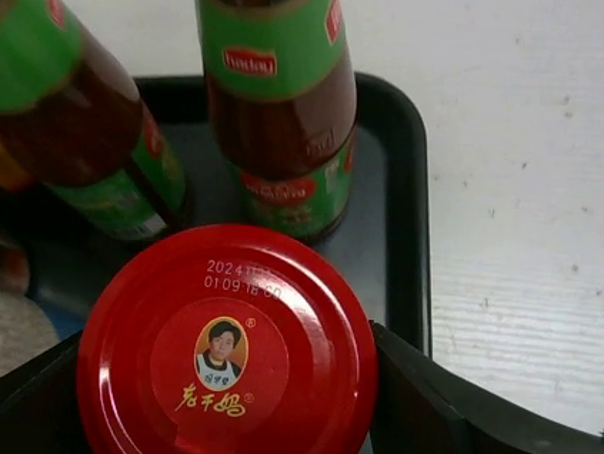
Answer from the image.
Q1. If I'm looking through this camera, how far away is the spot at (556, 320) in mm?
A1. 264 mm.

Q2. Any idea how far the spot at (556, 320) is from the spot at (506, 333) in mm?
A2. 23 mm.

Q3. Say which is more distant from the camera: the spot at (501, 134) or the spot at (379, 360).
A3. The spot at (501, 134).

Q4. I'd like the distance from the camera to the spot at (506, 333). Report lengths in mm.
A4. 263 mm.

